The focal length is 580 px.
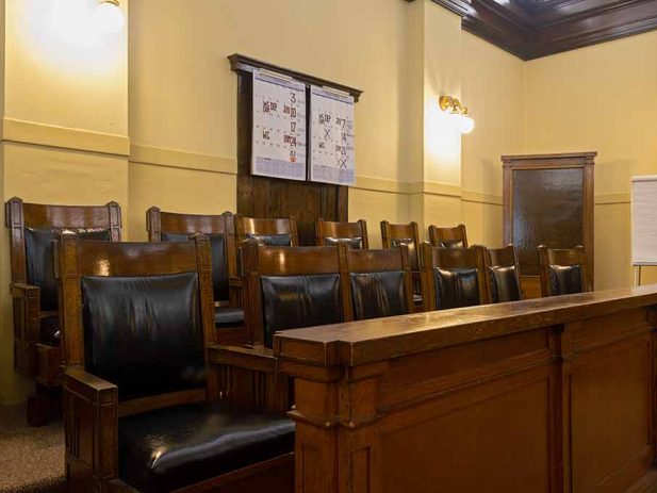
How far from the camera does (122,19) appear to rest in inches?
126

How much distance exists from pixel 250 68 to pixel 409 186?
201 centimetres

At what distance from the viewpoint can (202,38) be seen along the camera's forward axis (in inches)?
155

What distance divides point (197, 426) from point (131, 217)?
240cm

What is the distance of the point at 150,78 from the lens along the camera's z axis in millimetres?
3668

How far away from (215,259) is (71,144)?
0.96m

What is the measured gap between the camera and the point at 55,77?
3.04m

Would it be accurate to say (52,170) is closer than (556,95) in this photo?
Yes

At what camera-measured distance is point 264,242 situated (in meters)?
3.58

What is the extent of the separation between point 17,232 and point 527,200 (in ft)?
16.2

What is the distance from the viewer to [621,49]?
6.28 m

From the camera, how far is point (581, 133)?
21.6 ft

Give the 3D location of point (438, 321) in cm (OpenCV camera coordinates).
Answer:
(22, 15, 118)

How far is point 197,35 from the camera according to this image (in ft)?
12.8

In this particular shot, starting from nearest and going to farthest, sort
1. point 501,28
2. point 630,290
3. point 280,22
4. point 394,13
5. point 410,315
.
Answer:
point 410,315 < point 630,290 < point 280,22 < point 394,13 < point 501,28

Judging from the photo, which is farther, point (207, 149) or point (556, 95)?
point (556, 95)

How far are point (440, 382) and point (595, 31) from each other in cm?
648

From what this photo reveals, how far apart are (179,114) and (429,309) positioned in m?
2.21

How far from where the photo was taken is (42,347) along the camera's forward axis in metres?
2.32

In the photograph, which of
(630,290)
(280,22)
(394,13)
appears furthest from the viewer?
(394,13)

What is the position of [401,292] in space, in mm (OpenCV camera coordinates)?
(307, 191, 2416)

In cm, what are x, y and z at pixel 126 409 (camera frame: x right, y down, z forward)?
(-57, 46, 163)

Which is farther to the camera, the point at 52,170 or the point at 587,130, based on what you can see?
the point at 587,130
